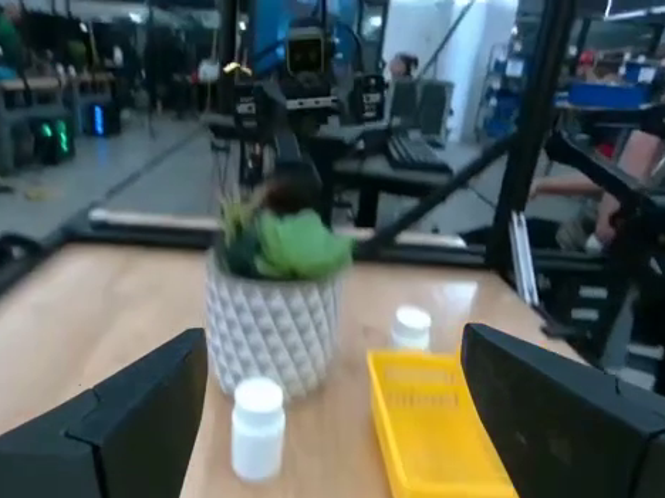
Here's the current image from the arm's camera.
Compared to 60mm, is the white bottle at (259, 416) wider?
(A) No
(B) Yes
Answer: A
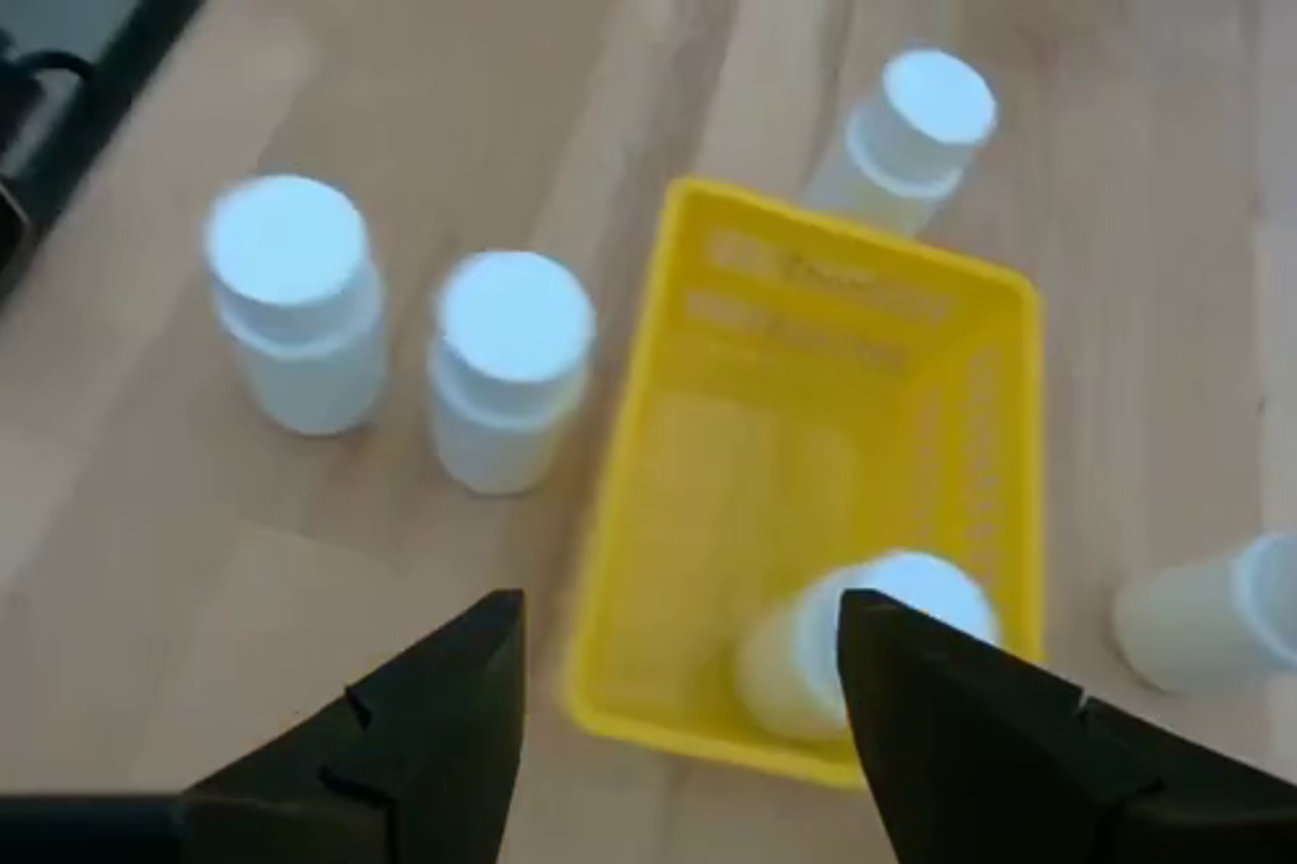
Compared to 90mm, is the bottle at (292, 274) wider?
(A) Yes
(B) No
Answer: B
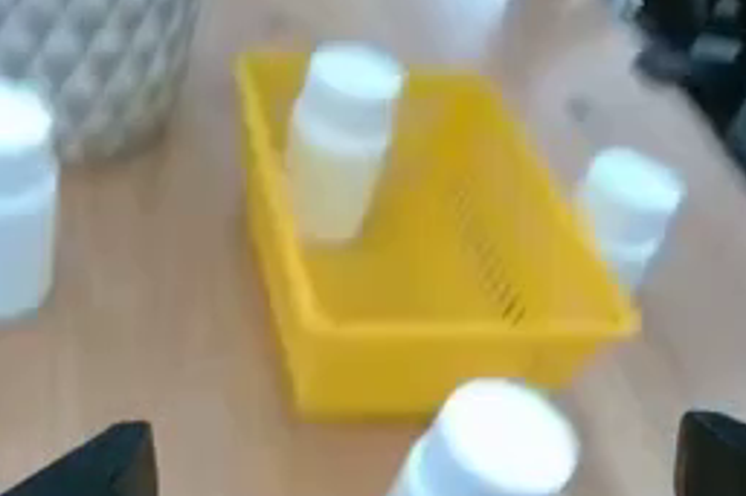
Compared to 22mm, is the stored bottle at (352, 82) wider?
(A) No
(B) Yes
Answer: B
